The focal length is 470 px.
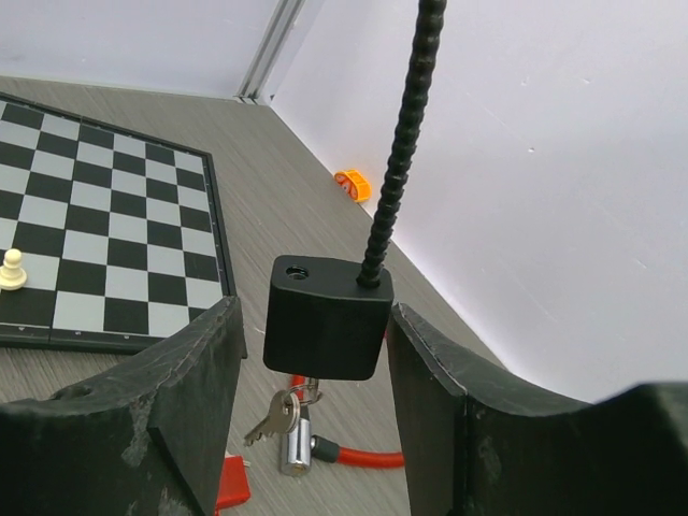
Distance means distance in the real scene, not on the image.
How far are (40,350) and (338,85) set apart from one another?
0.627 meters

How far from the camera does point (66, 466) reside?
49mm

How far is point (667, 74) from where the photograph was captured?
1.769 feet

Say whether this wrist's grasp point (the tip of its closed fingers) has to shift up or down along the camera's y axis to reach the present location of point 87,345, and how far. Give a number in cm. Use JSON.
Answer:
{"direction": "down", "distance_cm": 4.9}

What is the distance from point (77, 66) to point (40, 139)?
268 mm

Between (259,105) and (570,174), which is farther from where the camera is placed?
(259,105)

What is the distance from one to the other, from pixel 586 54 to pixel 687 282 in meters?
0.298

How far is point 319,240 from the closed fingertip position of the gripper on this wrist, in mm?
497

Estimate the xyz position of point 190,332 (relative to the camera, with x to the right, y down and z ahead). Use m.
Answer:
(-0.038, 0.018, 0.113)

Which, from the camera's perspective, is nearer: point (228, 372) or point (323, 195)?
point (228, 372)

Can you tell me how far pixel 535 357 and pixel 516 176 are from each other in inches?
10.11

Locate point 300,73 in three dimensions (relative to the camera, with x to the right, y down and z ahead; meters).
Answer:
(-0.080, -0.335, 0.841)

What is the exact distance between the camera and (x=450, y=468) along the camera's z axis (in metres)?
0.075

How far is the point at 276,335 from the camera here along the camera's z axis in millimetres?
125

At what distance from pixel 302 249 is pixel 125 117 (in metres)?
0.293

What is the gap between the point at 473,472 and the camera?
66 mm

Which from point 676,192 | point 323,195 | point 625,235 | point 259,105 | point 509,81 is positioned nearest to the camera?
point 676,192

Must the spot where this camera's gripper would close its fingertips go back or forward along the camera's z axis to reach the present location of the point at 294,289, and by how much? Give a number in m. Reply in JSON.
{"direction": "back", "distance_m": 0.029}

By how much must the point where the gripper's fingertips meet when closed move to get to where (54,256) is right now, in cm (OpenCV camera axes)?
(-23.3, -1.9, 22.7)

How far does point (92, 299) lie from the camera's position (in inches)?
14.51

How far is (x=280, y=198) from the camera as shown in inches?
26.12

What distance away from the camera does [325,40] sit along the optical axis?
79.8 cm

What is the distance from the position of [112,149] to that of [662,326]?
2.236 feet

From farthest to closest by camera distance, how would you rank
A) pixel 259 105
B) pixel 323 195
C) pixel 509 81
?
pixel 259 105
pixel 323 195
pixel 509 81

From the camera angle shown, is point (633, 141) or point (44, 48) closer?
point (633, 141)

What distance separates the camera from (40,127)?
1.551 feet

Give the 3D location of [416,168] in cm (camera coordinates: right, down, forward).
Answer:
(11.3, -14.1, 73.6)
